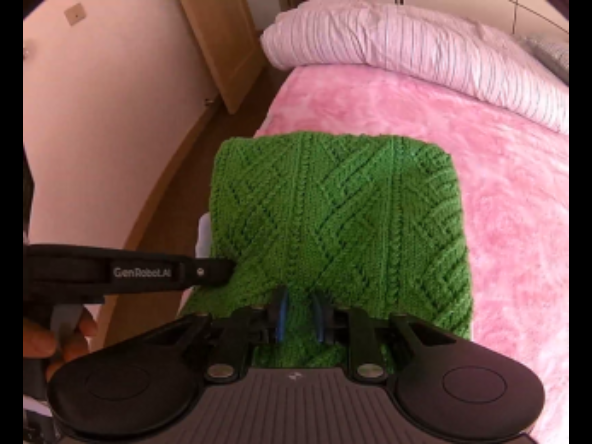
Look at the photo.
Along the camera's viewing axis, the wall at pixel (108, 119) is 84.5 centimetres out.
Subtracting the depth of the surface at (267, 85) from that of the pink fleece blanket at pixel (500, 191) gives -140.8 centimetres.
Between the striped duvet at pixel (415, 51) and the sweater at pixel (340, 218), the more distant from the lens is the striped duvet.
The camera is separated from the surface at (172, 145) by 131.4 centimetres.
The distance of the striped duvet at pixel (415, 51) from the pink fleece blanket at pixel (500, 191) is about 29.3 centimetres.
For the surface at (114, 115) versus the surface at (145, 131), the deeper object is the surface at (145, 131).
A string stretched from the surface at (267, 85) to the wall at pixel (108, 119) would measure 120.4 centimetres.
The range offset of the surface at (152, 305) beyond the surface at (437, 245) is 82.9 centimetres.
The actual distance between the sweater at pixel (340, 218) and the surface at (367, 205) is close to 2.0 centimetres.
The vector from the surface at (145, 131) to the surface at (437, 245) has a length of 140.5 centimetres.
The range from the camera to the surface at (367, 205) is 16.1 centimetres.
